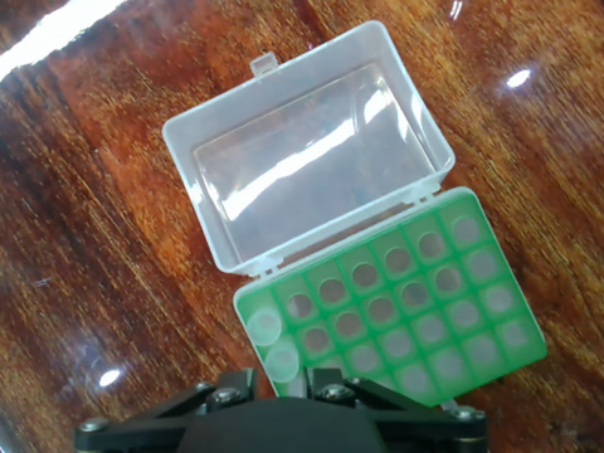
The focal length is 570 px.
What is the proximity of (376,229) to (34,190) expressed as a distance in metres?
0.266

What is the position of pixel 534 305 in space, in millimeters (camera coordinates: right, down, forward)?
(160, 54, 397)

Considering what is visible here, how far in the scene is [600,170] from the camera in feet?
1.285

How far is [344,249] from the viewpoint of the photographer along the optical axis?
26.2cm

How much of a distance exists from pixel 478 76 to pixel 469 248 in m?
0.177

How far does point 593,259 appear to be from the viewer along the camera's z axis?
394 mm

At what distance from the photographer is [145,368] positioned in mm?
405

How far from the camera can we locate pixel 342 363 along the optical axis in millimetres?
265

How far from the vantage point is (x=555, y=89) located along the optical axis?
390mm

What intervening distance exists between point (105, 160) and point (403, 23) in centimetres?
22.8

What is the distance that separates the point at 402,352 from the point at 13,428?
0.306 metres

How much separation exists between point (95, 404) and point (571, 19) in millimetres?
425

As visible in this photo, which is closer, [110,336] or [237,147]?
[237,147]

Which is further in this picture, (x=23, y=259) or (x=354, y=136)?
(x=23, y=259)

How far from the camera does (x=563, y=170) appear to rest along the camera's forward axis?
0.392 metres

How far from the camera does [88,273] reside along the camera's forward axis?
0.403 metres

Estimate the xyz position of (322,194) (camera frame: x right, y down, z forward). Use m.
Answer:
(0.014, -0.021, 0.370)

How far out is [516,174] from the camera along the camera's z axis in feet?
1.290

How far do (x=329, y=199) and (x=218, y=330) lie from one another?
0.124 m

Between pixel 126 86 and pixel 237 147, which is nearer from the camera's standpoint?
pixel 237 147

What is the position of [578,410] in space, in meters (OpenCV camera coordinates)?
(0.190, 0.127, 0.399)
